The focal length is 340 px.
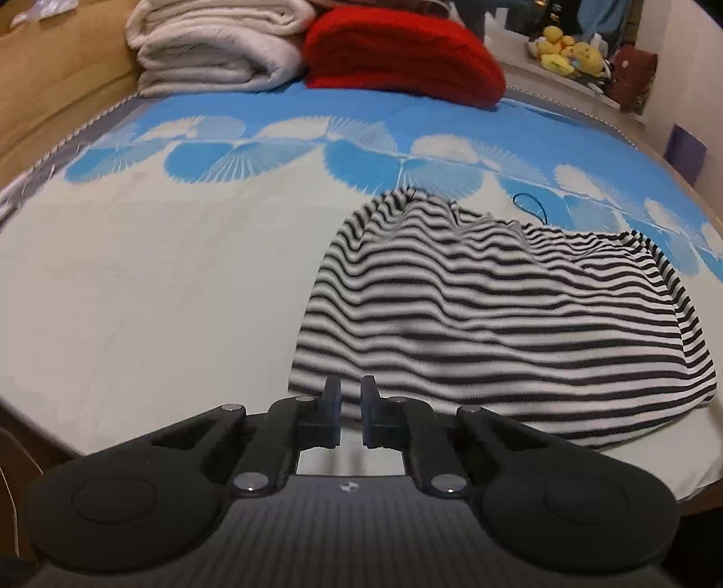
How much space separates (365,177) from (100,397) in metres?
0.419

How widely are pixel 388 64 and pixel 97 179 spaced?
74.1 cm

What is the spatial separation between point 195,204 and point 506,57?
135.9 centimetres

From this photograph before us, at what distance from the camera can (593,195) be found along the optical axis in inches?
20.43

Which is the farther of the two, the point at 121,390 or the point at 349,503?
the point at 121,390

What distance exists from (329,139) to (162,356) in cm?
45.3

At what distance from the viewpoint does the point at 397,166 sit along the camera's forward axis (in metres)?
0.486

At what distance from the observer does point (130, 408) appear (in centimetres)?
22.1

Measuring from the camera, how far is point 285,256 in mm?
339

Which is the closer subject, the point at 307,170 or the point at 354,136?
the point at 307,170

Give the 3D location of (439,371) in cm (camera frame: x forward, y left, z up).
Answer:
(23.2, -6.2, -4.9)

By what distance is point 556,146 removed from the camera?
0.673m

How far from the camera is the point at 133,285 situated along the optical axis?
1.001 ft

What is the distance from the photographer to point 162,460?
0.197 feet

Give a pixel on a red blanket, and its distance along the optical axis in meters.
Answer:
[402,54], 0.691 meters

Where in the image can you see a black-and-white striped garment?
(497,317)

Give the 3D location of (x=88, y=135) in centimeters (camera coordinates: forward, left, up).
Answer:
(58.7, 68.6, 43.1)

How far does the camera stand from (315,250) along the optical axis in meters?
0.347

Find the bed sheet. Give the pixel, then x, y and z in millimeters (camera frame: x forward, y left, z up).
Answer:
(158,294), at (299, 196, 8)
